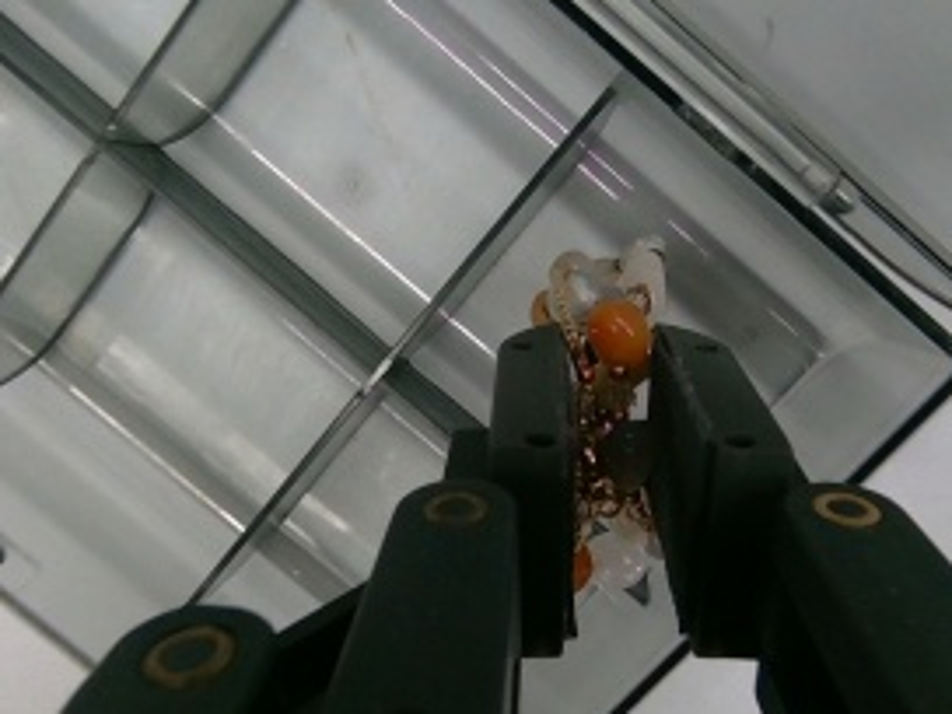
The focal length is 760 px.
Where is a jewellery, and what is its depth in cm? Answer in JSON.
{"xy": [614, 334], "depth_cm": 9.5}
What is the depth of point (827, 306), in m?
0.143
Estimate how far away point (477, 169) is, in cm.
14.3
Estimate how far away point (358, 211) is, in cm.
14.6
